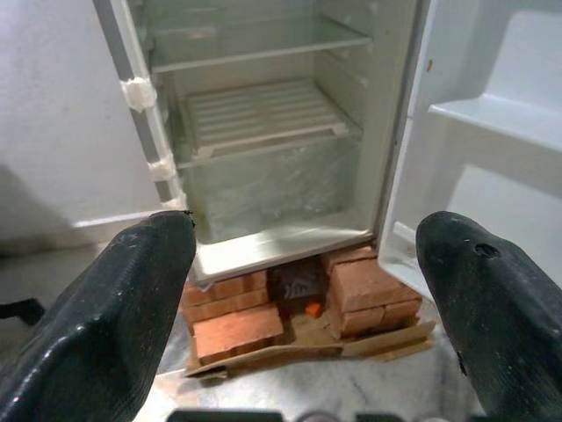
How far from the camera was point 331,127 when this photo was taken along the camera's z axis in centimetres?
69.7

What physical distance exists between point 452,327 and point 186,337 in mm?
889

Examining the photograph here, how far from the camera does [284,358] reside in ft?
2.700

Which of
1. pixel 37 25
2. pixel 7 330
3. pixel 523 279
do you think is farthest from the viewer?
pixel 7 330

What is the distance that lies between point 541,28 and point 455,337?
0.467 m

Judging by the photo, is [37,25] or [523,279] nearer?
[523,279]

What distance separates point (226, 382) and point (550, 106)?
77.2 centimetres

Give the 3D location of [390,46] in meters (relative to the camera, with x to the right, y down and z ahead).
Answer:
(0.172, -0.270, 0.586)

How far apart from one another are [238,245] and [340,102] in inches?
15.14

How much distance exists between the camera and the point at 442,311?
0.297ft

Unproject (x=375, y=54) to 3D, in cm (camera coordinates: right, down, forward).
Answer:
(15.9, -27.6, 63.0)

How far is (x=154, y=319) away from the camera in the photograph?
0.075 meters

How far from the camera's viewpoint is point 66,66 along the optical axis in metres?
0.806

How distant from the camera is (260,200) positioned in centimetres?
77.5

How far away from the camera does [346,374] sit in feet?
2.650

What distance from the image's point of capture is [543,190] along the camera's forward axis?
469mm

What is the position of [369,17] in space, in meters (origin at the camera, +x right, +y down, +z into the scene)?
(0.146, -0.336, 0.620)

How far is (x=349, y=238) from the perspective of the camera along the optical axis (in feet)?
2.644

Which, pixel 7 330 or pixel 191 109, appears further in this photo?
pixel 7 330

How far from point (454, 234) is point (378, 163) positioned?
25.59 inches

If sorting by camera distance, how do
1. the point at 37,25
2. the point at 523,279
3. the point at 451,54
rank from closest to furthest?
1. the point at 523,279
2. the point at 451,54
3. the point at 37,25

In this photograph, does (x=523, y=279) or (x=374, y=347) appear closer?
(x=523, y=279)

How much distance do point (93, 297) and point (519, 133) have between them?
0.471 meters
